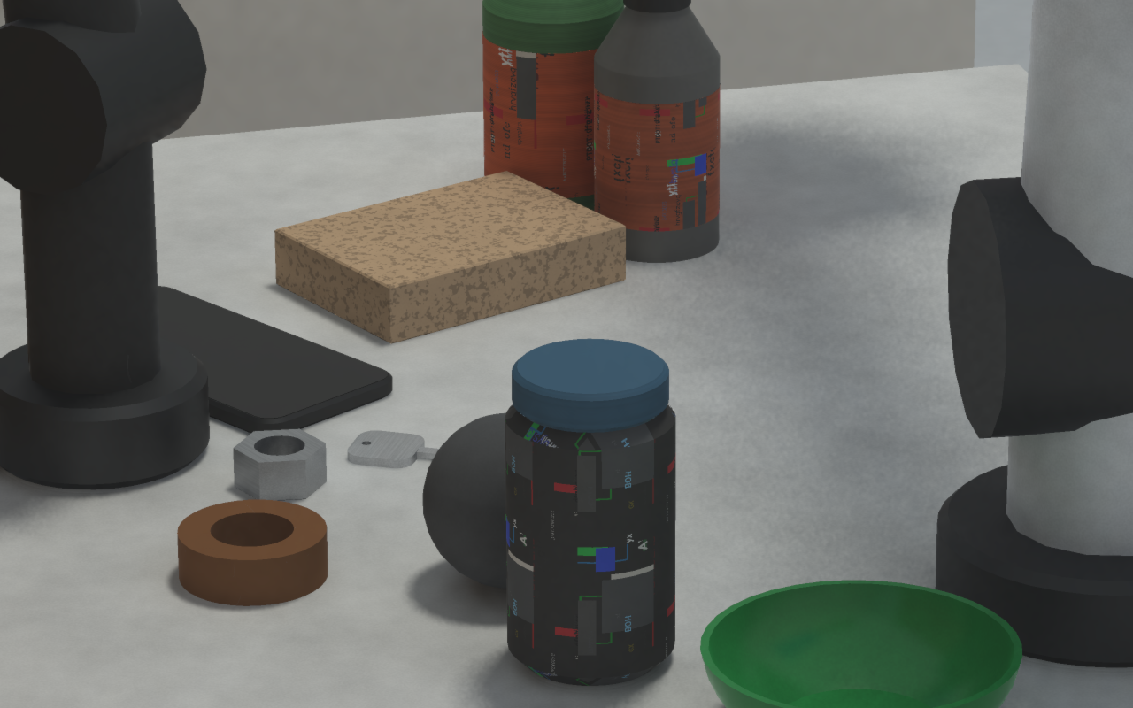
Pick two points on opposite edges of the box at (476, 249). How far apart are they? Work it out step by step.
Physical span ~ 14.0 cm
Endpoints: (298, 295), (606, 217)
Apparent span = sqrt((606 - 298)**2 + (295 - 217)**2) = 318 px
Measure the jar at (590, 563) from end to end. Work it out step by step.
Physical span ~ 12.6 cm
Endpoints: (590, 339), (590, 685)
Apparent span = 685 - 339 = 346 px
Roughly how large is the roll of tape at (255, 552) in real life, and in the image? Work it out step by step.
Physical span ~ 5.6 cm
Endpoints: (178, 554), (327, 551)
Apparent span = sqrt((327 - 178)**2 + (554 - 551)**2) = 149 px
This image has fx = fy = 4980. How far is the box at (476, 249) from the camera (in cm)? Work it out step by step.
Depth = focal length * physical span / apparent span = 4980 * 14.0 / 318 = 219.2 cm
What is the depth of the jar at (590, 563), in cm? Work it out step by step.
Depth = focal length * physical span / apparent span = 4980 * 12.6 / 346 = 181.4 cm
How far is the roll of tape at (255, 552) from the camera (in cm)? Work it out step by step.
Depth = focal length * physical span / apparent span = 4980 * 5.6 / 149 = 187.2 cm
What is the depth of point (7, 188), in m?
2.313
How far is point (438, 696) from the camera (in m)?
1.809
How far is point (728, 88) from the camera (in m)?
2.550
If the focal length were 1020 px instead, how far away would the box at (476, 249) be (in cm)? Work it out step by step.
Depth = focal length * physical span / apparent span = 1020 * 14.0 / 318 = 44.9 cm
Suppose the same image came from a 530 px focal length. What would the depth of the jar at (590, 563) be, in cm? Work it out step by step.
Depth = focal length * physical span / apparent span = 530 * 12.6 / 346 = 19.3 cm
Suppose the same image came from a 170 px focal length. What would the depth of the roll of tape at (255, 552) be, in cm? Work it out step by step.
Depth = focal length * physical span / apparent span = 170 * 5.6 / 149 = 6.4 cm
